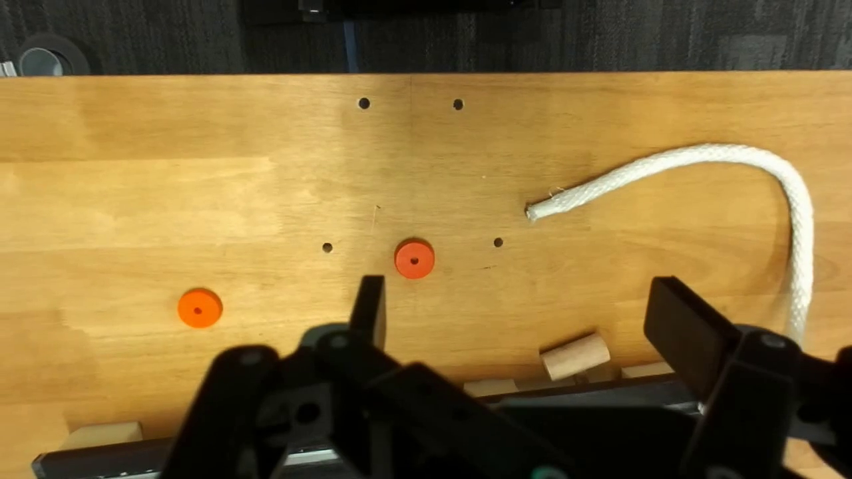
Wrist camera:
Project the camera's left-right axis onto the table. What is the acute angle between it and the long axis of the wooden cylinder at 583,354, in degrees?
20
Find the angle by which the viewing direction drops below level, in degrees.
72
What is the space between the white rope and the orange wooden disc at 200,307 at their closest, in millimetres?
293
